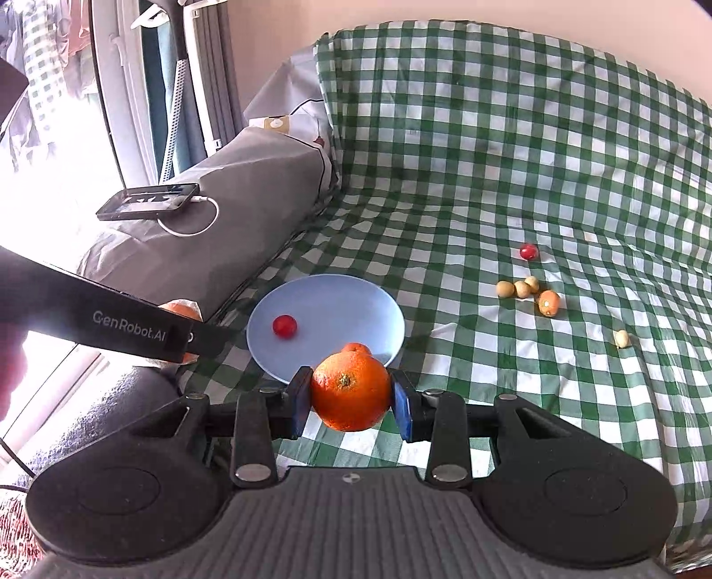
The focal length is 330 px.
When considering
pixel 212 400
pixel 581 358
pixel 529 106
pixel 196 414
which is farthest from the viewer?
pixel 529 106

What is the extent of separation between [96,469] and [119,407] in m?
0.286

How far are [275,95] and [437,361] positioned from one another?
29.08 inches

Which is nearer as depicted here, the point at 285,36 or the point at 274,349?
the point at 274,349

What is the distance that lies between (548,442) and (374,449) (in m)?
0.280

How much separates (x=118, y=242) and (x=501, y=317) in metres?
0.520

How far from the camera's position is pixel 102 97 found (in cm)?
69.7

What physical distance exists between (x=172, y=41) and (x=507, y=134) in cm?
87.0

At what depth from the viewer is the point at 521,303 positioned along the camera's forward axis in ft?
1.520

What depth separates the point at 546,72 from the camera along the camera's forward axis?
487 millimetres

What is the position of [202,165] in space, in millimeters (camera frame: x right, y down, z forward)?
(-259, -228, 494)

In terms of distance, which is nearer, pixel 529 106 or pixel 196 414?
pixel 196 414

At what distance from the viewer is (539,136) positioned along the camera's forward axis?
0.564 meters

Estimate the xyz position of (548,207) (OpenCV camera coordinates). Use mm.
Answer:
(426, -201, 619)

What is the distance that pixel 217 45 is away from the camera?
2.502 ft

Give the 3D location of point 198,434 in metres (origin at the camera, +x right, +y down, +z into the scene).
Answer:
(-0.038, 0.033, 0.071)

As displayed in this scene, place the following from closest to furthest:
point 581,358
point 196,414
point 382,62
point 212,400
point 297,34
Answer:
1. point 196,414
2. point 212,400
3. point 581,358
4. point 382,62
5. point 297,34

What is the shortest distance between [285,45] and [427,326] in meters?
0.952

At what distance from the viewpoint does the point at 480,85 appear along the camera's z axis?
0.558m

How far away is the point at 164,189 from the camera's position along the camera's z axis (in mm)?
403

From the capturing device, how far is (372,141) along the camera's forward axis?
0.691m

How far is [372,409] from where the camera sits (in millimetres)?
123
